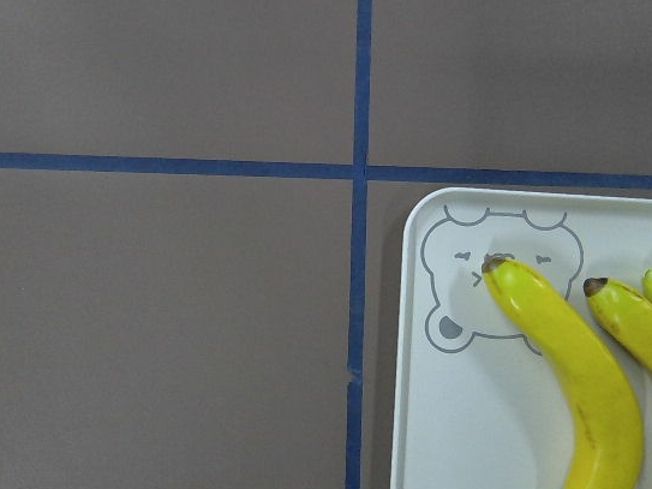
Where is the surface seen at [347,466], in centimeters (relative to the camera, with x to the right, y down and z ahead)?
(1.4, 14.8, 37.5)

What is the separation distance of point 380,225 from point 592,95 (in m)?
0.173

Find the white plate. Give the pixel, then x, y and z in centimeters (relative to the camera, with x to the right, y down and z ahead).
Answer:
[442, 422], at (7.8, 12.0, 38.0)

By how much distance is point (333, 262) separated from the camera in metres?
0.371

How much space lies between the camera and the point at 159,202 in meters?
0.360

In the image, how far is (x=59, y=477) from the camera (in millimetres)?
359

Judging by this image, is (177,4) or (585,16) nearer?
(177,4)

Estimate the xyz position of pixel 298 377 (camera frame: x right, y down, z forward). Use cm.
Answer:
(-1.8, 8.8, 37.1)

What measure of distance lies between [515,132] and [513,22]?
7.5cm

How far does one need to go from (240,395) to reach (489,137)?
0.785ft

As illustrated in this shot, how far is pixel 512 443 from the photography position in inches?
15.22

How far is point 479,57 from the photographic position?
37.6 cm

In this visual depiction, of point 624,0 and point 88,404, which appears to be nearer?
point 88,404

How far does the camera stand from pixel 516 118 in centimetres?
37.9

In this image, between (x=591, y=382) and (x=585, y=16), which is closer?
(x=591, y=382)

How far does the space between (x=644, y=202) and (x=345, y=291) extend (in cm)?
21.2

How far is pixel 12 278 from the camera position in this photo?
0.353 metres

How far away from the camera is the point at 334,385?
373 mm
